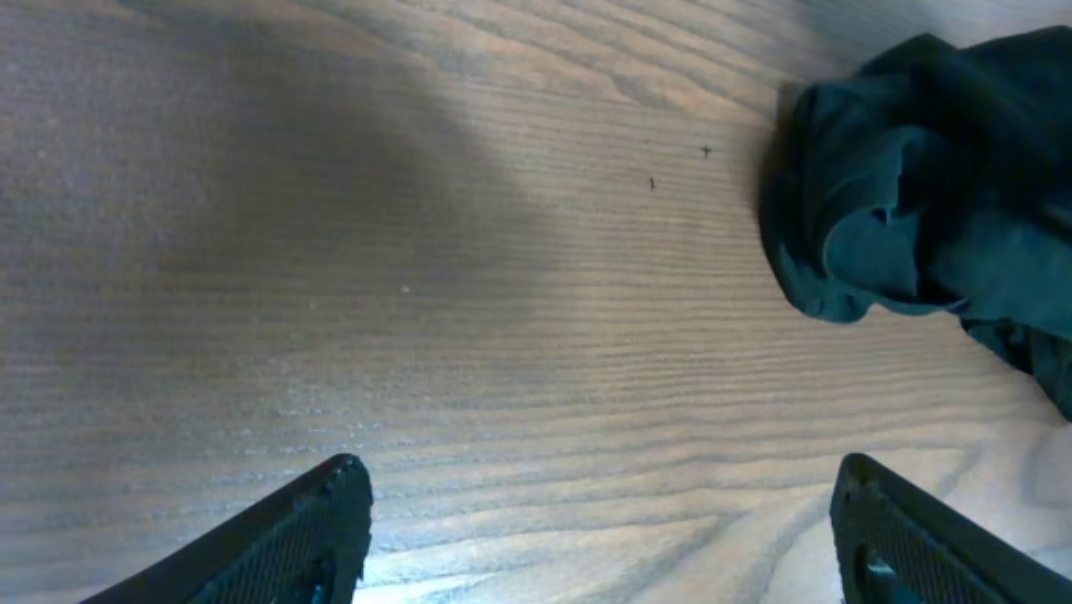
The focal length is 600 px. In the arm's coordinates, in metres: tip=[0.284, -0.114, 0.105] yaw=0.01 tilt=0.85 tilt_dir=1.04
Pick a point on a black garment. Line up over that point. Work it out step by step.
Black garment: pixel (968, 193)
Going straight down, the gripper lands at: (406, 450)
Gap right in the image ≈ 0.216 m
Gap up in the image ≈ 0.109 m
Image right, in the arm's axes = (cos(yaw), sin(yaw)) = (cos(0.01), sin(0.01)) = (1.000, 0.010)
Image up, in the arm's axes = (-sin(yaw), cos(yaw)) = (-0.010, 1.000)
Move = gap right × image right + gap up × image up = 0.216 × (1.000, 0.010) + 0.109 × (-0.010, 1.000) = (0.215, 0.111) m
New position = tip + move = (0.284, -0.114) + (0.215, 0.111) = (0.499, -0.003) m
Length of the move = √(0.215² + 0.111²) = 0.242 m
Lined up before the move (within 0.02 m)? 0.242 ≥ 0.02, so no
